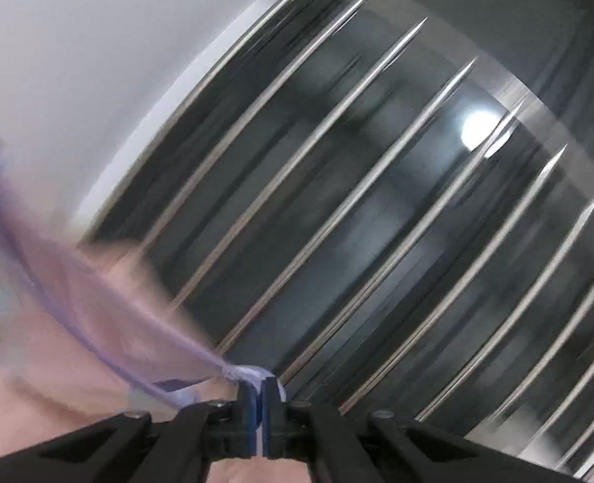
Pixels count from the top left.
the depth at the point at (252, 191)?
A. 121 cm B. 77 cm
B. 77 cm
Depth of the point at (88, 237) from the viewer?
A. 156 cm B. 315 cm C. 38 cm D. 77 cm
D. 77 cm
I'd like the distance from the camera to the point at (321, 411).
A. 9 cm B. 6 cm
A. 9 cm
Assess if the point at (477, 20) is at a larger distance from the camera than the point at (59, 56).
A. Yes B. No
A. Yes
